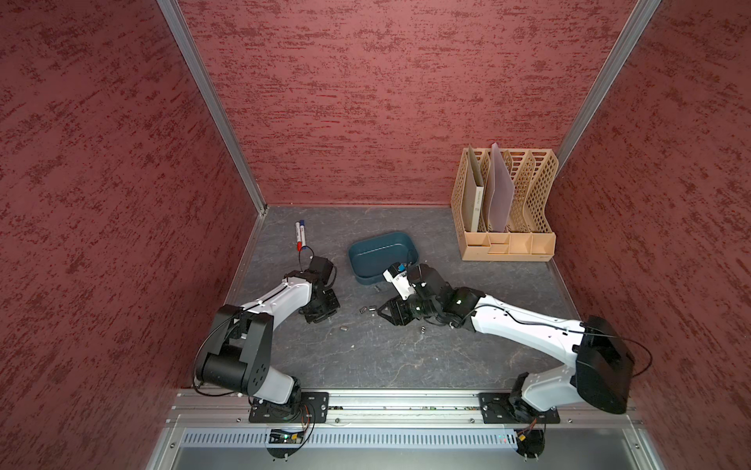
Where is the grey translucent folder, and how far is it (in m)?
(499, 199), 1.050 m
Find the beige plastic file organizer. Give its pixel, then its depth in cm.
(531, 237), 101.8 cm
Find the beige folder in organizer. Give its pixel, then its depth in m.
(474, 186), 0.879 m
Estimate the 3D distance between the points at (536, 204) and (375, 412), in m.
0.95
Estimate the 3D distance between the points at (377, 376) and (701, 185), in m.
0.89
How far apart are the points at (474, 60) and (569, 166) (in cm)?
53.4
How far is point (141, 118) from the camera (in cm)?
65.2
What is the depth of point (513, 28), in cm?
75.6
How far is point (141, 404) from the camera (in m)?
0.66
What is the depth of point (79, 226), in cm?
52.0
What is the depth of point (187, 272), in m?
0.80
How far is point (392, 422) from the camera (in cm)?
74.5
